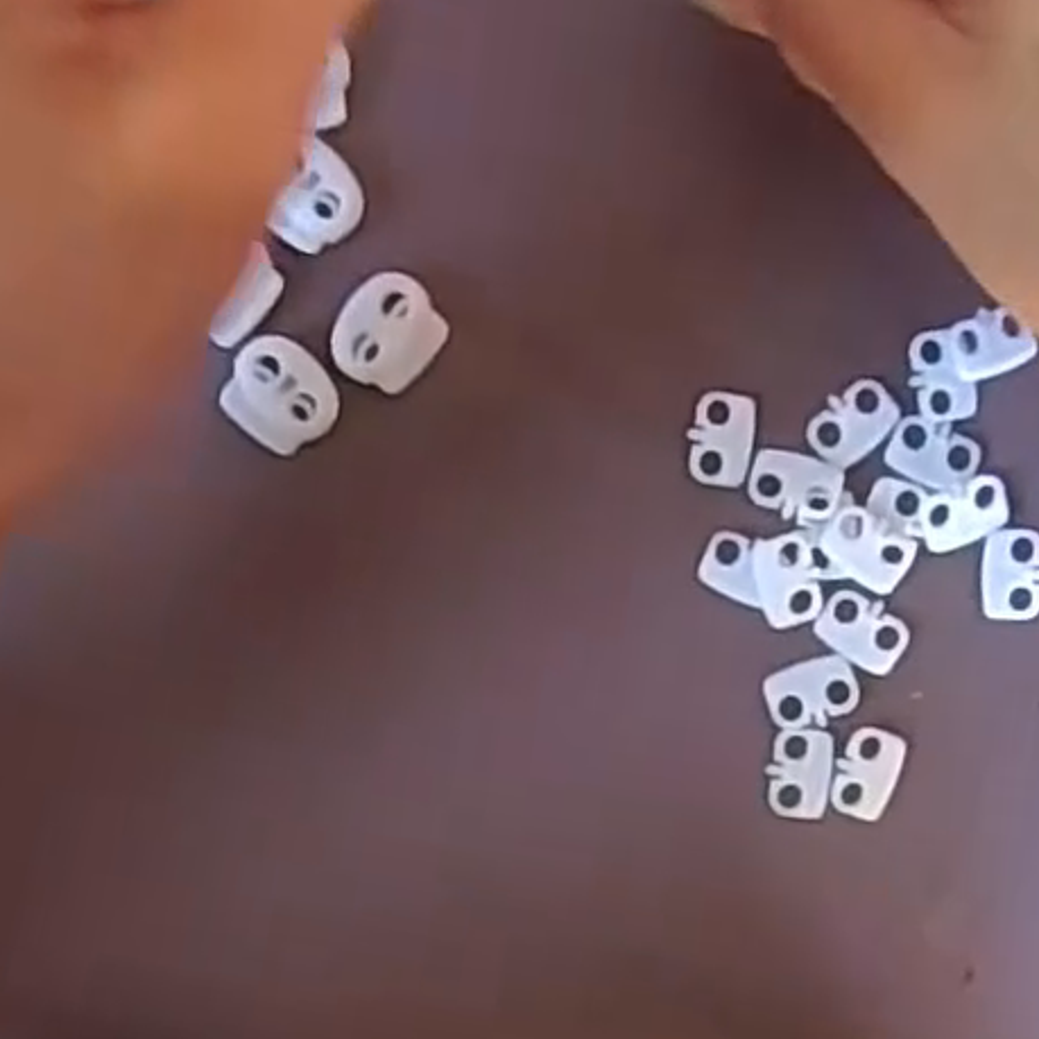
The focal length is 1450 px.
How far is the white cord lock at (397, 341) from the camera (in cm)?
28.7
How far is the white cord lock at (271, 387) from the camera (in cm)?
28.6
